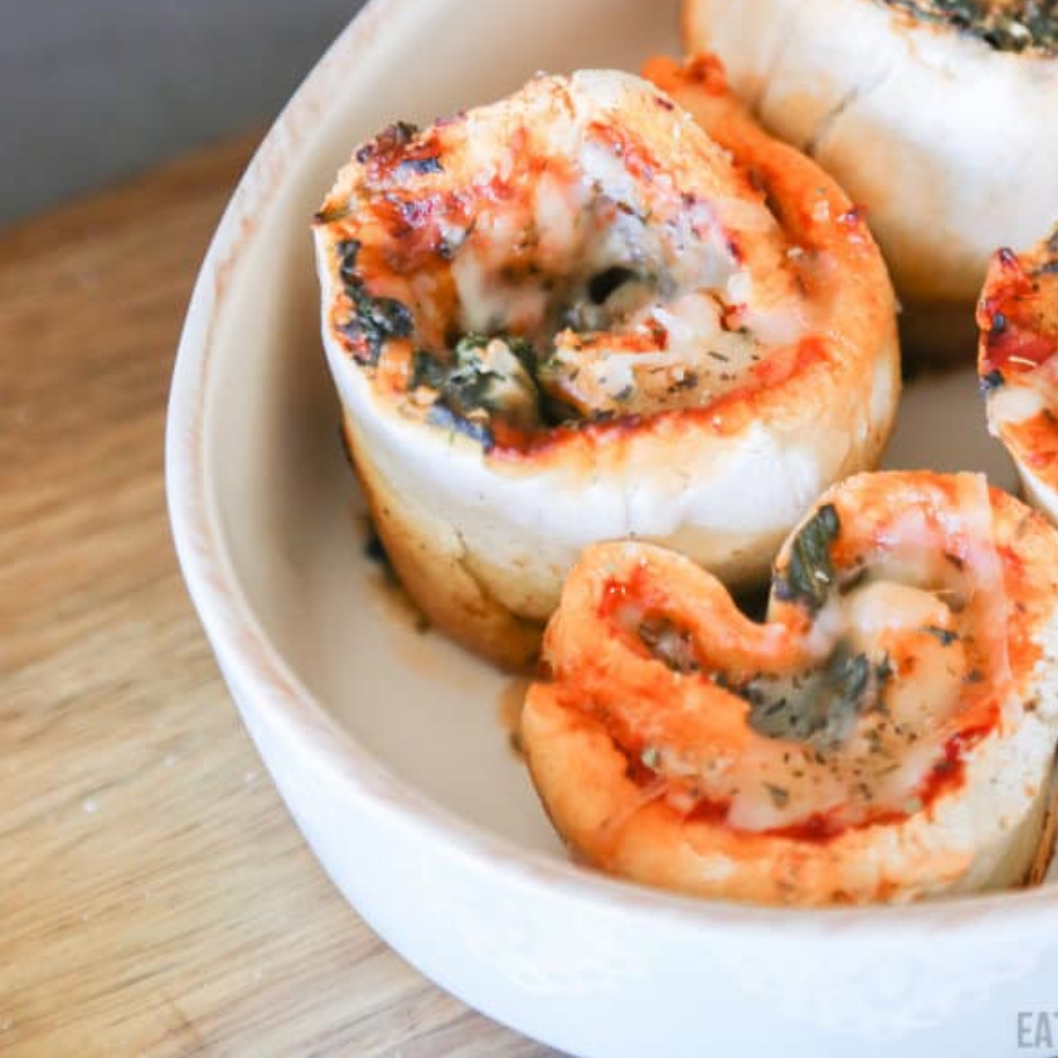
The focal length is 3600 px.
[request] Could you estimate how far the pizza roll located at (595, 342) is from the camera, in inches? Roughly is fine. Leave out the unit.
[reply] 15
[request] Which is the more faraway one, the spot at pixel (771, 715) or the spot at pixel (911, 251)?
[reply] spot at pixel (911, 251)
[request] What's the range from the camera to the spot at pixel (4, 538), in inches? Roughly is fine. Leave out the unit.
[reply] 17
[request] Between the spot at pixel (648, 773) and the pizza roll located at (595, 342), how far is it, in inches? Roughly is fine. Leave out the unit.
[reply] 2
